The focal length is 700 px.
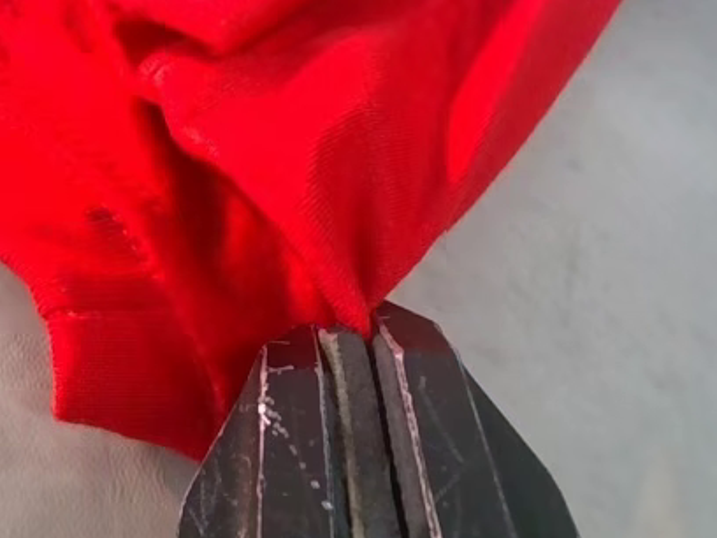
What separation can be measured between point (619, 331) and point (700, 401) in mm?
19

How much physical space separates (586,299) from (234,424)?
0.08m

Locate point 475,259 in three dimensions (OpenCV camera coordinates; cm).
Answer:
(2.1, -0.2, 12.9)

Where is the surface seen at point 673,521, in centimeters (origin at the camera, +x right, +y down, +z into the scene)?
(5.2, 4.2, 11.8)

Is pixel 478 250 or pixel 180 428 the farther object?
pixel 478 250

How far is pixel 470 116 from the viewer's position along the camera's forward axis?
4.24 inches

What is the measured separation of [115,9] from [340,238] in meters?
0.05

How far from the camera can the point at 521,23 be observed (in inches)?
4.72

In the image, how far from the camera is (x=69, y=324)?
0.278 ft

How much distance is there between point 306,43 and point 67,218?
0.04m

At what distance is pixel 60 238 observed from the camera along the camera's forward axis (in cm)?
8.8

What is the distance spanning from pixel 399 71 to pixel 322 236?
0.096ft

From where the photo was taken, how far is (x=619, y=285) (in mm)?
134

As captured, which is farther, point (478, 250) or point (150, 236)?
point (478, 250)

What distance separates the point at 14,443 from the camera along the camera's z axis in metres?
0.09

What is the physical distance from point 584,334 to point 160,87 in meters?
0.09

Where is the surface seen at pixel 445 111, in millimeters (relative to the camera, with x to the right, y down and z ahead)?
(13, -23, 106)

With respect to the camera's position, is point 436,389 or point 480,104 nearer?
point 436,389

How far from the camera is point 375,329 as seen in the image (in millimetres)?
82

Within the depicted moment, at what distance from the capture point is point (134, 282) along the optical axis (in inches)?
3.48

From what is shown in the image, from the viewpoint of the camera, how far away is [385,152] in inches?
3.66
